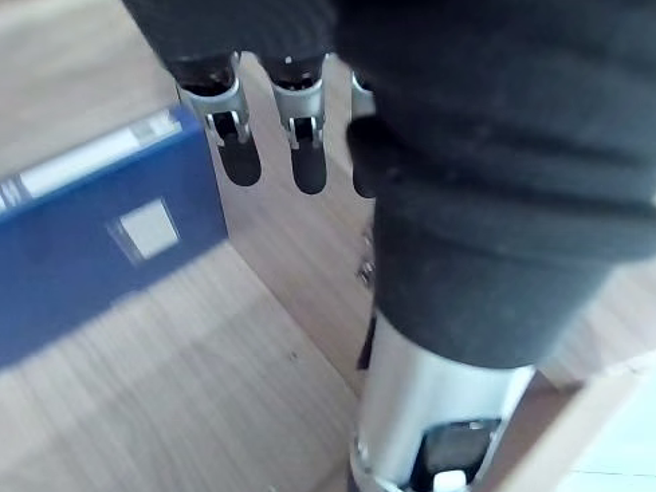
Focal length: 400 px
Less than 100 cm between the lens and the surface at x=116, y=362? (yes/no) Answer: yes
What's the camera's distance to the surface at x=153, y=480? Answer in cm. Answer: 41.2
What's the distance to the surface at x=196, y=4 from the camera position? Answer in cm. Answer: 6.7
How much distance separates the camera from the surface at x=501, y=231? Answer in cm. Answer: 4.8
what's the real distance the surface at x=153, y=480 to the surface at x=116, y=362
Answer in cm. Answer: 13.3
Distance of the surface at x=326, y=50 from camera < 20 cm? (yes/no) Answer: yes
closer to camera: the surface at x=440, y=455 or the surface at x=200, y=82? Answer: surface at x=440, y=455
